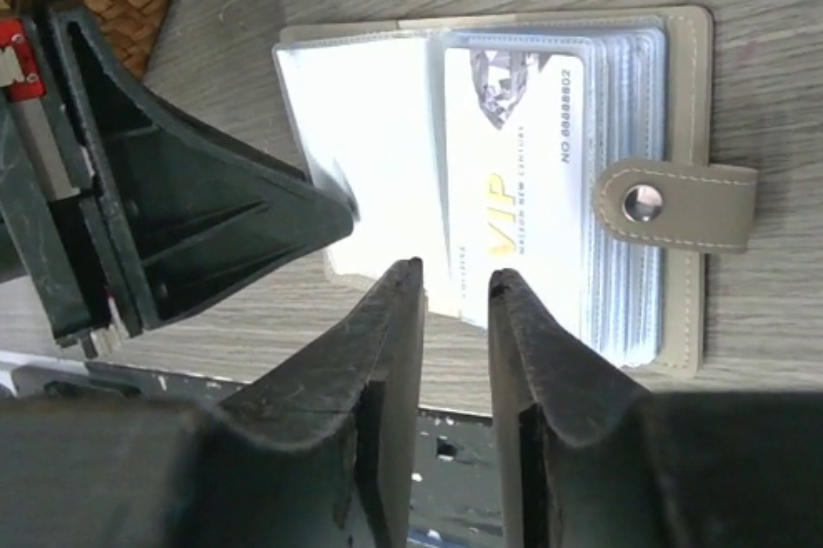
Is the whitish credit card located right or left of the gripper in the camera view?

Right

The whitish credit card stays where it is. Does the card holder at [675, 204] need to be moved left or right to reach it?

Left

